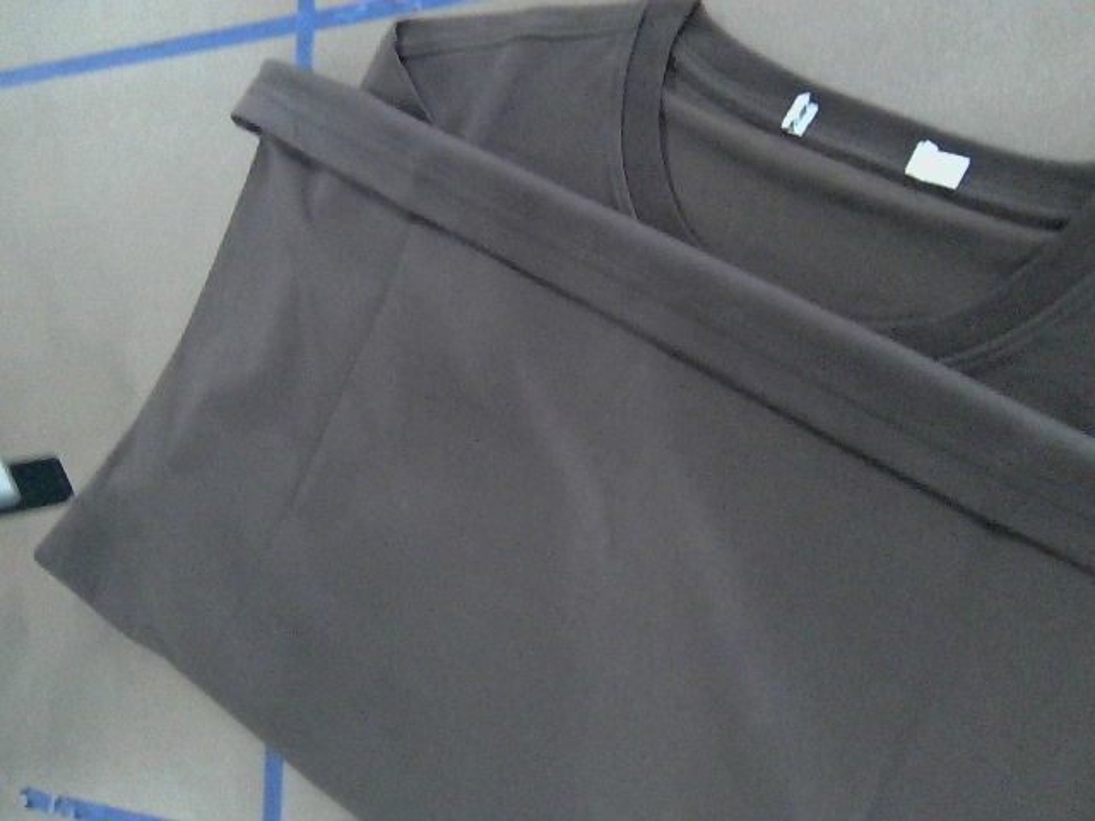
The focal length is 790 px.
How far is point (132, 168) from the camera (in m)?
0.409
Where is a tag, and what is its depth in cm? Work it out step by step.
Location: (933, 166)
Edge pixels: (912, 155), (963, 177)
Span in the image = √((963 − 912)² + (177 − 155)²) = 56 px
Physical span ≈ 1.9 cm
Distance = focal length × physical span / span in the image = 790 × 1.9 / 56 = 26.8 cm
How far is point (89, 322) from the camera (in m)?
0.413
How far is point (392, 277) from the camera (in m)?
0.357
